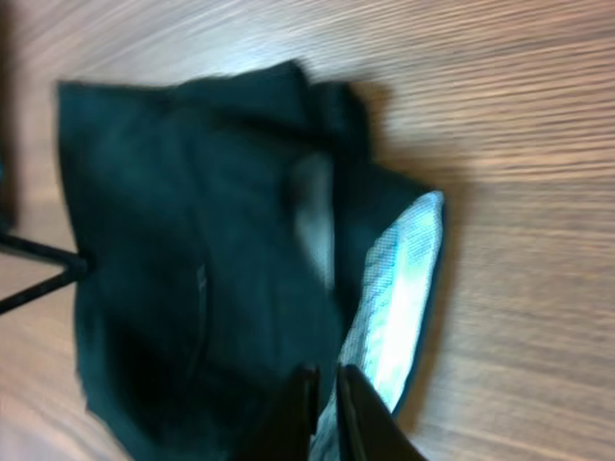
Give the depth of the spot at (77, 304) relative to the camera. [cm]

35.2

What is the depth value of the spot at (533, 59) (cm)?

15.9

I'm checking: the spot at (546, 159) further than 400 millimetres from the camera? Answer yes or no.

No

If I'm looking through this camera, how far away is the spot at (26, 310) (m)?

0.454

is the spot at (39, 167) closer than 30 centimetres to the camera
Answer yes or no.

No

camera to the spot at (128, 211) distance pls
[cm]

31.0

